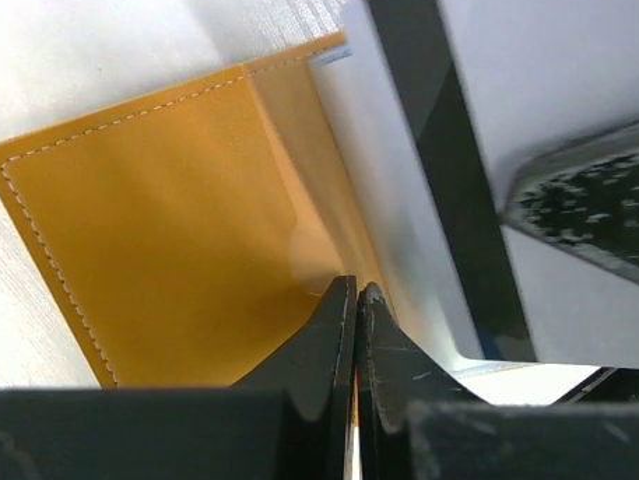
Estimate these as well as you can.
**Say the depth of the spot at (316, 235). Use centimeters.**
Its depth is about 14.1 centimeters.

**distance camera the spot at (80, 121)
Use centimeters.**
Estimated at 11.7 centimeters.

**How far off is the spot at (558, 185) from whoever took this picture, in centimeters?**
Close to 8.5 centimeters.

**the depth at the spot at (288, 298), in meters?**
That's 0.140 meters.

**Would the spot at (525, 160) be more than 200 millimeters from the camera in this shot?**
No.

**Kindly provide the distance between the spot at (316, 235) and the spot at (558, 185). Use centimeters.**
Roughly 6.8 centimeters in a straight line.

